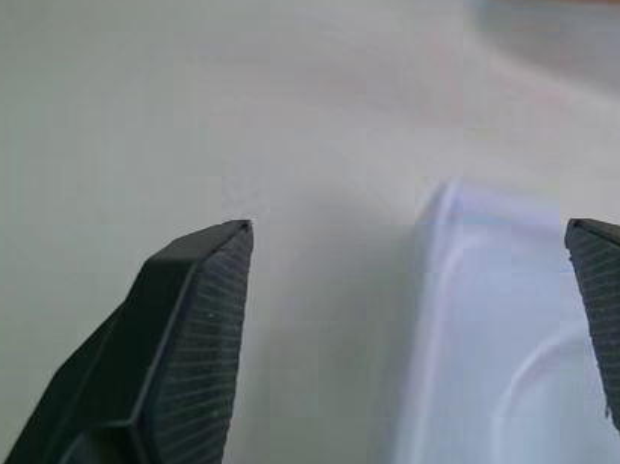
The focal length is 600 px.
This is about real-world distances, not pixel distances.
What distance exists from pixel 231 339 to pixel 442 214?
0.076 m

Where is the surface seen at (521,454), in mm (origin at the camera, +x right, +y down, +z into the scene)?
(45, 47, 124)

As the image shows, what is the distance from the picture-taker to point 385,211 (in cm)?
14.5

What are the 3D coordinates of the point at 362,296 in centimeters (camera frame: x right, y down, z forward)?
(1.2, 1.4, 13.4)

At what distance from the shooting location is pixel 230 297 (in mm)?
89

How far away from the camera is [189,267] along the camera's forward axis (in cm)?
7.6

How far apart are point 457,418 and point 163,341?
0.081 meters

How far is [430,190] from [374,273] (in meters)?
0.028

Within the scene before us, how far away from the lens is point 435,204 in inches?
5.82

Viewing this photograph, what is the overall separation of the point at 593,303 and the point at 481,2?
0.125 meters

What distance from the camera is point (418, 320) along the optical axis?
134 mm

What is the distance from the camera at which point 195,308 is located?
0.237 feet

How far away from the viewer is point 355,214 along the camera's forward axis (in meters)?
0.144

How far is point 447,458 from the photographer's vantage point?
0.399 feet

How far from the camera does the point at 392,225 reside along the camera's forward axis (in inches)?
5.66

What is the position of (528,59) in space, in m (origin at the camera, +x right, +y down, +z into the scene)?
(0.067, -0.053, 0.174)

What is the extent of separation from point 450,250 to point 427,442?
0.146 feet
